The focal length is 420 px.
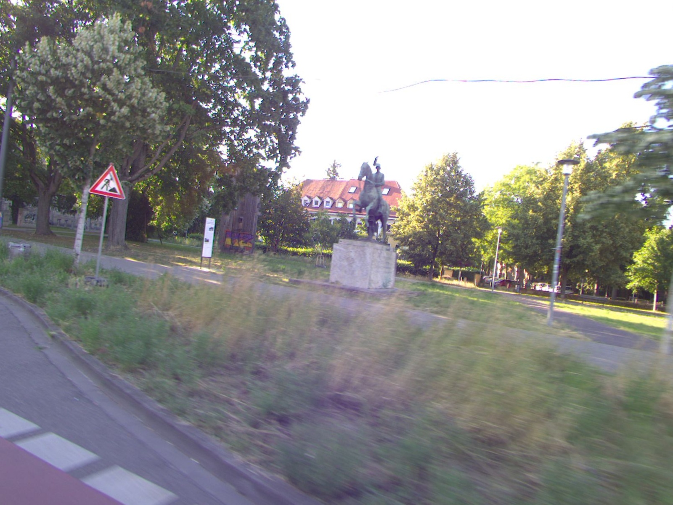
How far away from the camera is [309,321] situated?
5.17 metres

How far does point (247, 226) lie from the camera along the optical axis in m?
39.4

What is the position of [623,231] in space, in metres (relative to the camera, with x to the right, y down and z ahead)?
(22.22, -1.55, 31.40)

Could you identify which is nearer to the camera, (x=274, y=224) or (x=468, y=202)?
(x=468, y=202)

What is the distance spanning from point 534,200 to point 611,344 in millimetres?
26423

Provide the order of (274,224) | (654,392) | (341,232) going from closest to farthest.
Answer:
(654,392), (341,232), (274,224)

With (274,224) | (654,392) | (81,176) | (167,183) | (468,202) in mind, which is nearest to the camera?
(654,392)

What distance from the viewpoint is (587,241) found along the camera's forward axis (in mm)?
30854

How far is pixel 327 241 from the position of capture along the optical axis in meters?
38.6

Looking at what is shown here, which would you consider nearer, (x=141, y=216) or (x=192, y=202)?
(x=192, y=202)

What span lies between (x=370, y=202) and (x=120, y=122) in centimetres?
889

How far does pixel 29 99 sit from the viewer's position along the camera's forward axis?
1055 centimetres

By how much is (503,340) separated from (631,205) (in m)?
2.53

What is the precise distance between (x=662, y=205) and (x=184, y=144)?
2130 cm

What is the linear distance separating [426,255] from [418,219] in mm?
3385

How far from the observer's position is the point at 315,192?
75581mm

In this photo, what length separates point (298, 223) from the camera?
5507 cm

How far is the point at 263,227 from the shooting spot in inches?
2241

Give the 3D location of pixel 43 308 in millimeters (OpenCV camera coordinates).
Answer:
(-4890, 902, 7104)

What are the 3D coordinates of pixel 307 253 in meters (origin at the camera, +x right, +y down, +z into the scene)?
(-3.83, 0.11, 56.37)

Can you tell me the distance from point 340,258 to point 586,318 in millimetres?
11625

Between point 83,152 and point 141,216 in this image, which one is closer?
point 83,152

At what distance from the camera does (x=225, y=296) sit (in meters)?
8.08
